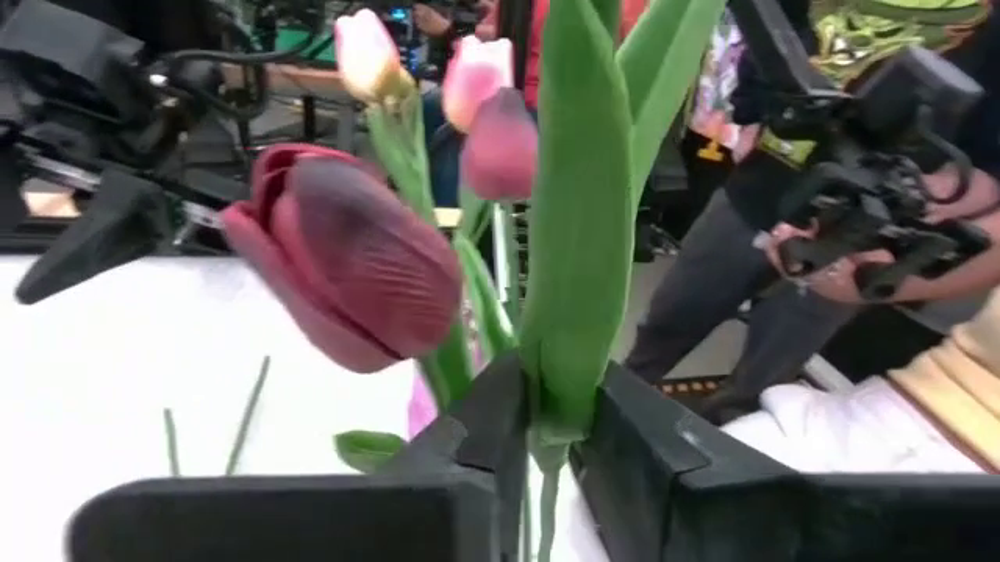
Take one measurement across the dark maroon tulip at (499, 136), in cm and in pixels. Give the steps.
Real size: about 4.2 cm
Edge pixels: (499, 91), (499, 199)
Size in pixels = 199 - 91 = 108 px
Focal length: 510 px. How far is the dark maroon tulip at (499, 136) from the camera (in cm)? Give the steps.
Distance = focal length * real size / size in pixels = 510 * 4.2 / 108 = 19.8 cm
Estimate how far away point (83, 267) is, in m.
0.26
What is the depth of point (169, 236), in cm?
30.4
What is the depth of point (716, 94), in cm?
239.5
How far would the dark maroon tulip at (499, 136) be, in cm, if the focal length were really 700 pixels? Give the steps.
Distance = focal length * real size / size in pixels = 700 * 4.2 / 108 = 27.2 cm
